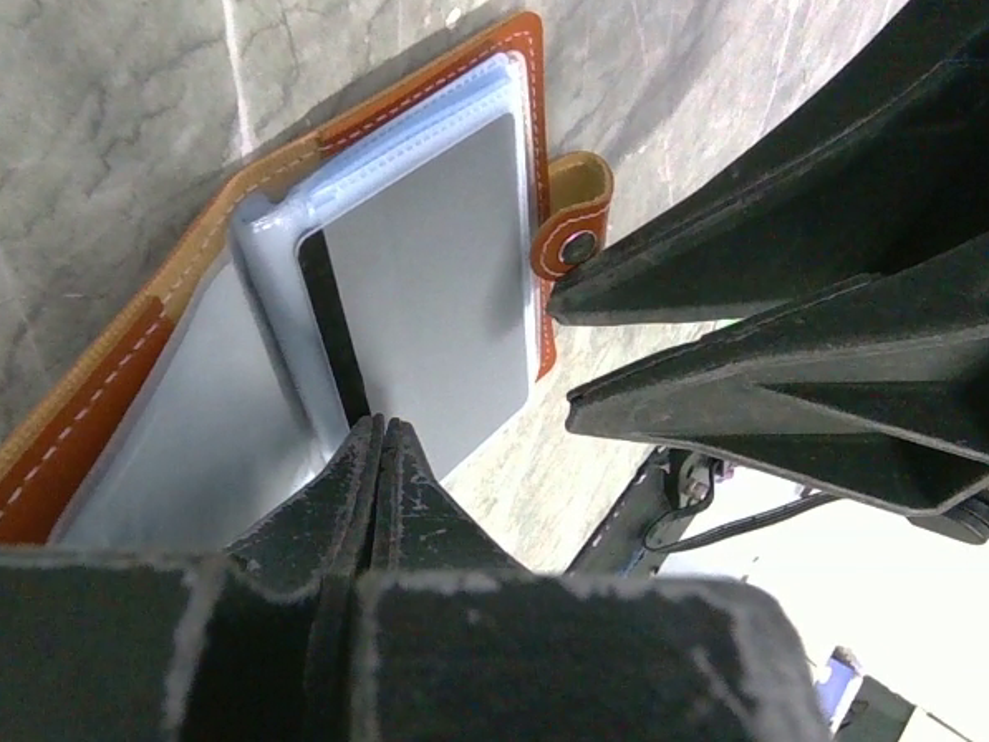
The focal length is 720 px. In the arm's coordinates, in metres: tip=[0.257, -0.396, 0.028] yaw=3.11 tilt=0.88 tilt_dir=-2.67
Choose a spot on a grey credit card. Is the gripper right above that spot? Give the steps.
Grey credit card: pixel (429, 303)
Going straight down, the gripper lands at: (339, 404)
Gap right in the picture ~ 0.014 m
Gap up in the picture ~ 0.024 m
Picture right, in the arm's axes = (cos(yaw), sin(yaw)) = (cos(3.11), sin(3.11)) = (-1.000, 0.032)
Picture up, in the arm's axes = (-sin(yaw), cos(yaw)) = (-0.032, -1.000)
Move = gap right * picture right + gap up * picture up = 0.014 * (-1.000, 0.032) + 0.024 * (-0.032, -1.000) = (-0.015, -0.024) m
Goal = tip + move = (0.257, -0.396) + (-0.015, -0.024) = (0.242, -0.420) m
Length of the move = sqrt((-0.015)**2 + (-0.024)**2) = 0.028 m
Lined up (within 0.02 m)? 0.028 >= 0.02, so no
